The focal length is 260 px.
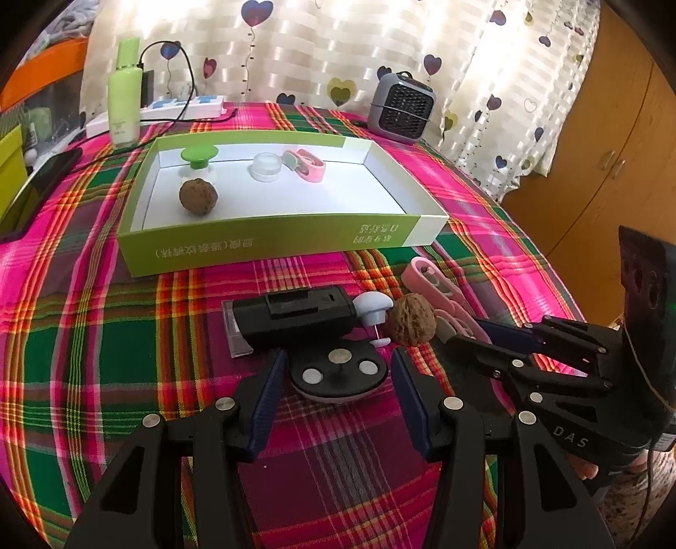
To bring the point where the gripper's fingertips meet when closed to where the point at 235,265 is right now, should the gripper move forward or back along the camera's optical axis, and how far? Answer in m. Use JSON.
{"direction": "forward", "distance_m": 0.023}

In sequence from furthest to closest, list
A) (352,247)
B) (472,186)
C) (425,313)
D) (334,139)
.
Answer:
(472,186), (334,139), (352,247), (425,313)

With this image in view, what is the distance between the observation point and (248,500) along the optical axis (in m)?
0.078

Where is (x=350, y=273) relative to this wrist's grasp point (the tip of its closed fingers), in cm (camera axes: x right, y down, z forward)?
(0.9, -4.4, 4.6)

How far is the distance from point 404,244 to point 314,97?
496 millimetres

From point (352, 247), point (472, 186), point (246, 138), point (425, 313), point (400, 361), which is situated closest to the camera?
point (400, 361)

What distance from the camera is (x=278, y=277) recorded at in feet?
0.513

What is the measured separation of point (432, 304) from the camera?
165mm

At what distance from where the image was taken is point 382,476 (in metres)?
0.099

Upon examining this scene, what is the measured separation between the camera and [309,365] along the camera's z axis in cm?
11.2

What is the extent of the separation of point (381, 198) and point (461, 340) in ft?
0.558

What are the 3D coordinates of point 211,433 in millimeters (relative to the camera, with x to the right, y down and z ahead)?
(-37, 42, 60)

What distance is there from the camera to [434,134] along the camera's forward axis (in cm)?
59.3

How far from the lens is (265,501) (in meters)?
0.080

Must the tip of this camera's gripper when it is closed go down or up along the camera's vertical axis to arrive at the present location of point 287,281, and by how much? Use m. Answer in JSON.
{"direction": "up", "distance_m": 0.038}

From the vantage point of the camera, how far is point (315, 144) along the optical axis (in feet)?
0.824

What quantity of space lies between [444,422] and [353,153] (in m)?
0.289

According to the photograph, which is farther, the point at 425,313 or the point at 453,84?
the point at 453,84

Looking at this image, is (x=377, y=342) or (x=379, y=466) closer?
(x=379, y=466)

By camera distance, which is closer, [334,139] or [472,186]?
[334,139]

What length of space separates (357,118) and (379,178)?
0.318m

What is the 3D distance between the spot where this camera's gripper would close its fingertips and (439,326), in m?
0.069

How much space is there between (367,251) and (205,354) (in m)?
0.133

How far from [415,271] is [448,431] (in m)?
0.120

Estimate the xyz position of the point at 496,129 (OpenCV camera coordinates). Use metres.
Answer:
(0.564, -0.562, 0.670)

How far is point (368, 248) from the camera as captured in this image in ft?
0.641

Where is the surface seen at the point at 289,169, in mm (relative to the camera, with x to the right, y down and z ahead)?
(-49, -120, 242)
